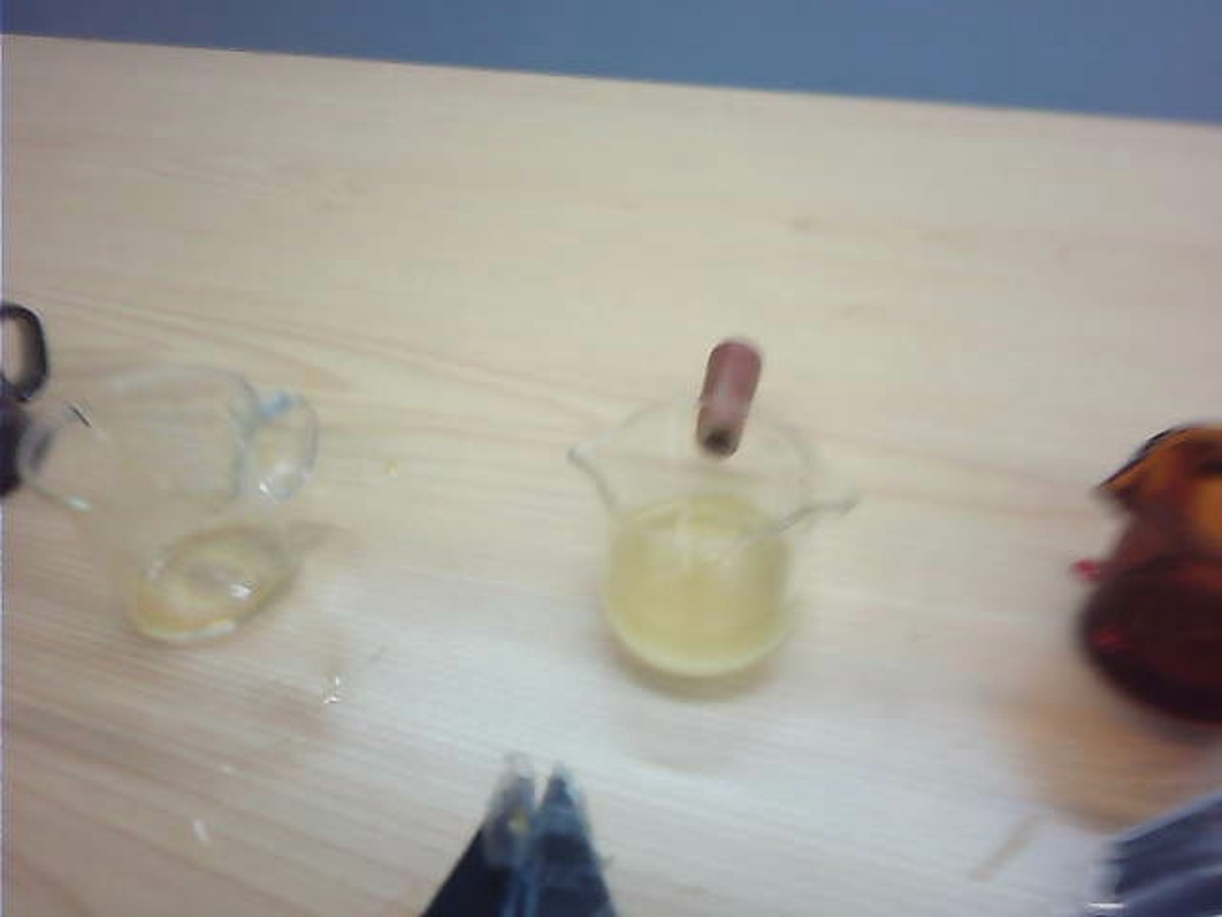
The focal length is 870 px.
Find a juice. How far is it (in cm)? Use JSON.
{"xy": [694, 593], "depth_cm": 27.0}
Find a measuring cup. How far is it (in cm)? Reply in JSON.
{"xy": [176, 467], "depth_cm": 31.8}
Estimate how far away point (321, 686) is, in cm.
24.5
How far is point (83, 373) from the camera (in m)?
0.363
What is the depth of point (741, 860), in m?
0.207
